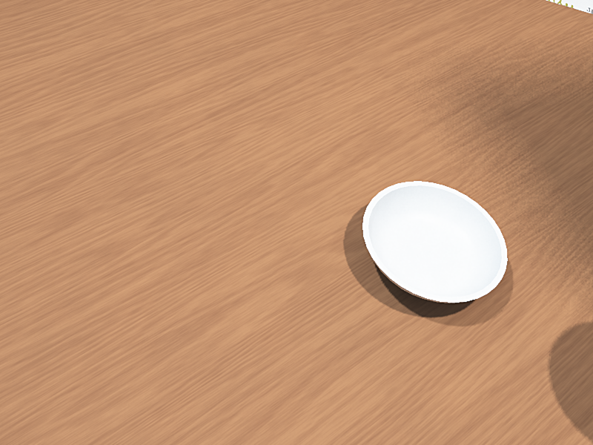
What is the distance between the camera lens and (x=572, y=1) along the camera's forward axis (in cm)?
58.9

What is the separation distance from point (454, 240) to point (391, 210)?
3.8 cm

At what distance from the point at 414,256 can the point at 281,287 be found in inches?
2.96

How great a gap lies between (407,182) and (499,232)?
0.056m

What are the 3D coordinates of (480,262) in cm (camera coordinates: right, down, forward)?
(9.8, 2.1, 39.4)

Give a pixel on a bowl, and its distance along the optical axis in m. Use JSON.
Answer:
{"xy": [434, 242], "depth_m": 0.402}

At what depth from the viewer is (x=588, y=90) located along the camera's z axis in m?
0.519

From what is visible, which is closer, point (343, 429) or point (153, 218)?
point (343, 429)

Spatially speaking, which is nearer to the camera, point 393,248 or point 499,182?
point 393,248

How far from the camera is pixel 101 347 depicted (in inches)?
13.09

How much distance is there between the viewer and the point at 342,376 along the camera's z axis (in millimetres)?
346

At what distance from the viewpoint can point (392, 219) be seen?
0.403 metres

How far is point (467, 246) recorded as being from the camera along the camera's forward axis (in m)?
0.403

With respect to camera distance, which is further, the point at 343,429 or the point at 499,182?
the point at 499,182

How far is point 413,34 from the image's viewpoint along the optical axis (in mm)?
522

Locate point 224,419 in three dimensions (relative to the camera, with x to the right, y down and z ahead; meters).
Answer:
(-0.031, 0.086, 0.322)

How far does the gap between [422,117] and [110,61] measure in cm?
19.5

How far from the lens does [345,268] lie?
1.262ft
